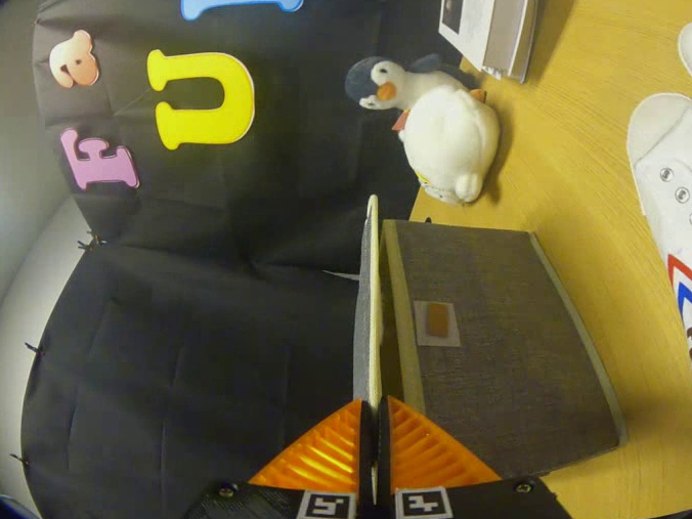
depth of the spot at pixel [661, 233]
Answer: Around 13.1 cm.
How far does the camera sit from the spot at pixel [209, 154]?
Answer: It's about 86.6 cm away.
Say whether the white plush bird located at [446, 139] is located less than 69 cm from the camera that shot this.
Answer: Yes.
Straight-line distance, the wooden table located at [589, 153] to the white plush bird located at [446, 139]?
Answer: Looks like 19.4 cm.
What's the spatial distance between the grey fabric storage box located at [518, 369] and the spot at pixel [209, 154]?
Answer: I'd say 94.8 cm.
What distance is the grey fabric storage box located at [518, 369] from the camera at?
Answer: It's about 19.0 cm away.
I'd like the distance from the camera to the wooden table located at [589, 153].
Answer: Roughly 23.7 cm.
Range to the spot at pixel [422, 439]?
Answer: About 10.0 cm.
